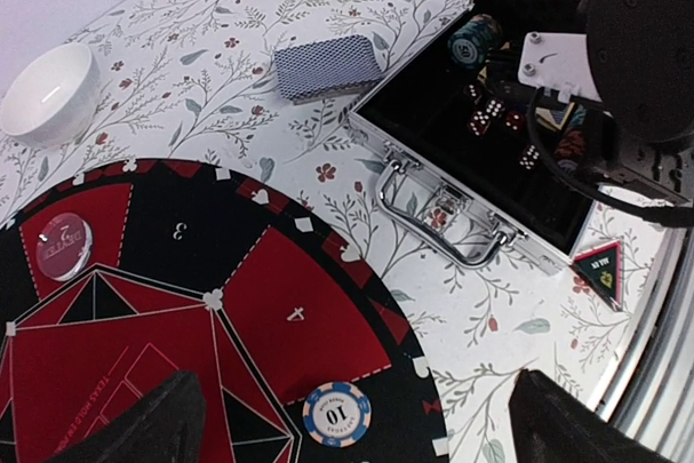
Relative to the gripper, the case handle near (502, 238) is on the right.
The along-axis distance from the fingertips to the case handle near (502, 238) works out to 6 inches.
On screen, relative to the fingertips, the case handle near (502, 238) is higher.
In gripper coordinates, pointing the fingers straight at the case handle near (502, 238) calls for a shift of 4 inches right and 2 inches down.
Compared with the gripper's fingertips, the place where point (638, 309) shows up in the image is higher.
